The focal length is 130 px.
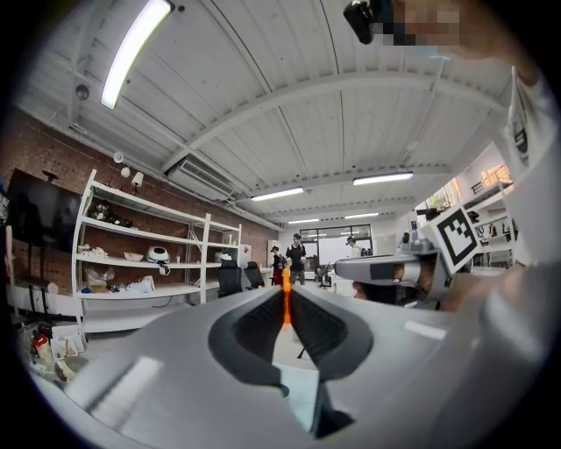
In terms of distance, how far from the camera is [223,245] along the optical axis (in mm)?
2628

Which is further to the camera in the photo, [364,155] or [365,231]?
[365,231]

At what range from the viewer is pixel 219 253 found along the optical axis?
281.3 cm

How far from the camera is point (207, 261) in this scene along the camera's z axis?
2.779 m

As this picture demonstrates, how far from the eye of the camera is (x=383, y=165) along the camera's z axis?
212.6cm

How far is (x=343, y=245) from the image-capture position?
5.303 metres

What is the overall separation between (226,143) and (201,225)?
1.886 m

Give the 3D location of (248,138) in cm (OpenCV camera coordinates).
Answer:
(-52.3, -125.9, 173.7)

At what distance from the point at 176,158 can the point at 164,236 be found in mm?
1267

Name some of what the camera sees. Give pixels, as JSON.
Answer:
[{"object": "stick", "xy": [286, 305]}]

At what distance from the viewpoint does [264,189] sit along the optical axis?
321.1 centimetres

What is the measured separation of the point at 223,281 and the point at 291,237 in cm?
411.5

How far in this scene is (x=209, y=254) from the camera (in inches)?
112.46

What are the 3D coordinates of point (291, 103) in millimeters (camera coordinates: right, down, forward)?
(89, -1392, 1226)

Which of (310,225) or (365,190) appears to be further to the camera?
(310,225)

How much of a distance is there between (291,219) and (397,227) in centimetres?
454.5

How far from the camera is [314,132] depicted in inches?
64.47

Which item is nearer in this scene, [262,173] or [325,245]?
[262,173]
